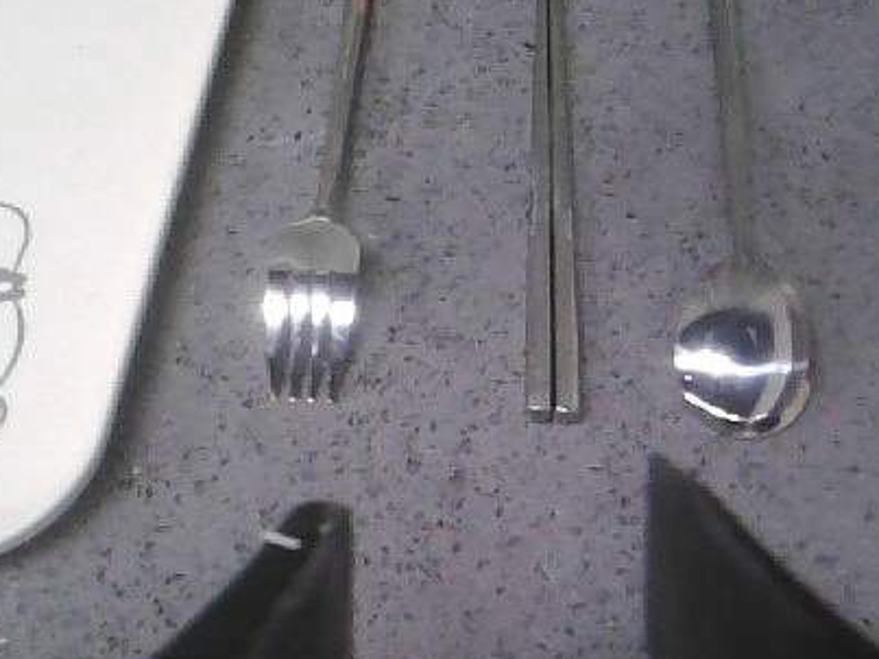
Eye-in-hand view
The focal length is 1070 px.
Q1. Looking at this frame, should the TCP go left to align with the spoon at (740, 337)?
A1. Nope

Q2. Left/right offset of the fork at (312, 252) with respect to the end effector, in cm? A rough figure will do.
A2. Left by 5 centimeters

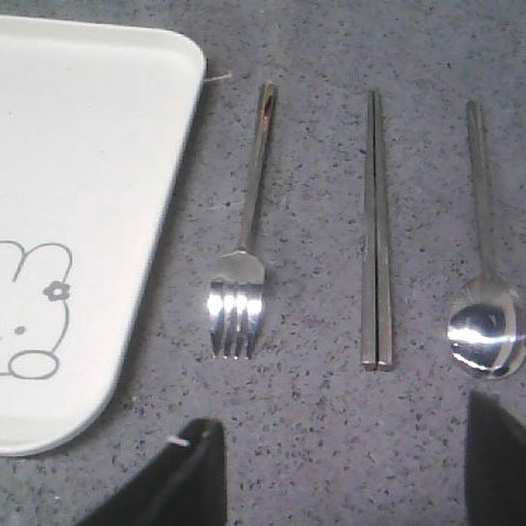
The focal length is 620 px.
Q3. Looking at this frame, should the TCP go left to align with the grey rabbit drawing at (1, 326)?
A3. Yep

Q4. Left/right offset of the fork at (235, 304) with respect to the end effector, in cm? A rough figure will do.
A4. Left by 5 centimeters

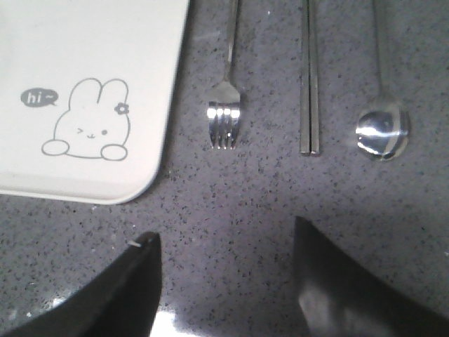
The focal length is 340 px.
Q5. Looking at this frame, should the TCP go left to align with the spoon at (384, 124)?
A5. Nope

